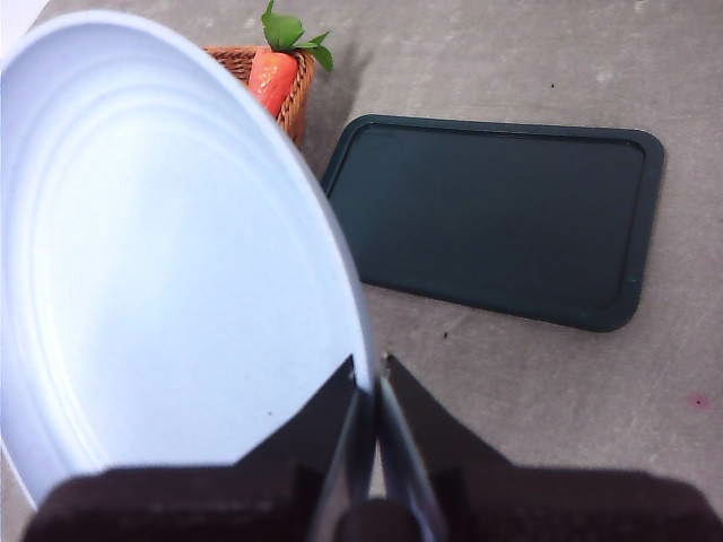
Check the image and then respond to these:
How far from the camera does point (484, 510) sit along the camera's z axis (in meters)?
0.053

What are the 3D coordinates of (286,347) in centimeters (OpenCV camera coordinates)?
(-2.6, 2.4, 15.8)

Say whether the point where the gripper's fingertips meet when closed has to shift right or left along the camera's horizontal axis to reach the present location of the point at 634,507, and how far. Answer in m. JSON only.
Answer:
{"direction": "right", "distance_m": 0.028}

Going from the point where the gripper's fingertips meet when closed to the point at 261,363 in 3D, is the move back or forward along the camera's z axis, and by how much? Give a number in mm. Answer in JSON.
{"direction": "forward", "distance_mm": 31}

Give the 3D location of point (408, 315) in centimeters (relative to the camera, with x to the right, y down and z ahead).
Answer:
(2.9, 3.6, 39.0)

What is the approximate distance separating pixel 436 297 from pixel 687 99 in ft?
0.812

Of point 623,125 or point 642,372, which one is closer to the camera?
point 642,372

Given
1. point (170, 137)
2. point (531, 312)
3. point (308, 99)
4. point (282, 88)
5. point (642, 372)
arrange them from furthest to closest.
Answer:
point (308, 99) → point (282, 88) → point (531, 312) → point (642, 372) → point (170, 137)

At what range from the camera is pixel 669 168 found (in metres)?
0.376

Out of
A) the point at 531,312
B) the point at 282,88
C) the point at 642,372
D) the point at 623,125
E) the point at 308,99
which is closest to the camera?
the point at 642,372

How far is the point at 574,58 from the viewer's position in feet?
1.463

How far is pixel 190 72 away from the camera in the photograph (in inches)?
5.95

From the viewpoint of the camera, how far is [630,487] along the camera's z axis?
56mm

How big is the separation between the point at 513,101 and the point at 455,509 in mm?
437

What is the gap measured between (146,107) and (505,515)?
0.164 metres

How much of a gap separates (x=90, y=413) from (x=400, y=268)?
247mm

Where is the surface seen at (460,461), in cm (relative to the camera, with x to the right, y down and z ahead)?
(1.4, 3.0, 8.1)

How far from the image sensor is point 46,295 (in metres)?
0.211

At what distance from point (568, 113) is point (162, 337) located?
369 millimetres

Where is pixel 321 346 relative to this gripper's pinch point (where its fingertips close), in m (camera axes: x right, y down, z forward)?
(-0.014, -0.003, 0.017)

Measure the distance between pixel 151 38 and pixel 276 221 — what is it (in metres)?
0.062

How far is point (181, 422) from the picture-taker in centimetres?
18.7

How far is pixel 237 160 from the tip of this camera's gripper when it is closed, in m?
0.076

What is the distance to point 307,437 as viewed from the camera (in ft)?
0.289

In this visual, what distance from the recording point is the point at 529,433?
330 mm

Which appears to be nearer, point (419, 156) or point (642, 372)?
point (642, 372)
